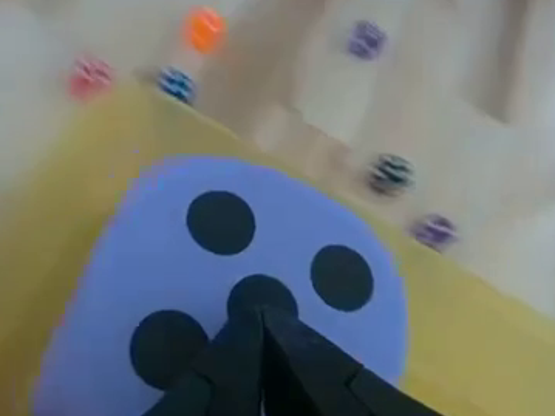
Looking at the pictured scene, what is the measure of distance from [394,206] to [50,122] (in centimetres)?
16.5

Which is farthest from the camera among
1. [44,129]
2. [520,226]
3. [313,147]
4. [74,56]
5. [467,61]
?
[467,61]

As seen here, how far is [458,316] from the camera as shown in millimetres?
245

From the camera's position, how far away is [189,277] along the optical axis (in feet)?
0.367

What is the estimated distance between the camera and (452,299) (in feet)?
0.810

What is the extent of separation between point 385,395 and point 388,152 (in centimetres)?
21.4

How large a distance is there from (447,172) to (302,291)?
0.613 ft

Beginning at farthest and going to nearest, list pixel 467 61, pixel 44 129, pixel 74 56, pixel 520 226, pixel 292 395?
pixel 467 61 → pixel 520 226 → pixel 74 56 → pixel 44 129 → pixel 292 395

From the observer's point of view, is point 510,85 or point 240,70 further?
point 510,85

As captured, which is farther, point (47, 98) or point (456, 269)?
point (456, 269)

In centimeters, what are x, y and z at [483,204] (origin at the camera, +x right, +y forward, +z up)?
(10.9, 28.3, 0.1)

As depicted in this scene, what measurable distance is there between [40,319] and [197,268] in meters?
0.088

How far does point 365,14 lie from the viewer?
30.8cm

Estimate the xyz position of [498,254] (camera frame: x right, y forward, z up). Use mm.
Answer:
(113, 273, -25)

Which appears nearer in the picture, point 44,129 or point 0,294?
point 0,294

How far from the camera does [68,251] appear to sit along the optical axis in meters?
0.181

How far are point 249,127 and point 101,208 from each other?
8.2cm

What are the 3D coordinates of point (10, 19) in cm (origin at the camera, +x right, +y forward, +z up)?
(-11.7, 21.0, 8.3)

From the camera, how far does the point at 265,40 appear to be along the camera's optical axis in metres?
0.267

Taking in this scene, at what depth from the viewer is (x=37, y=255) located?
17.6 cm

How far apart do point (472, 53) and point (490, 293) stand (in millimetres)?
158

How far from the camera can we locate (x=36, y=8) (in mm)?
218

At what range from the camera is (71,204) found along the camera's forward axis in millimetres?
189
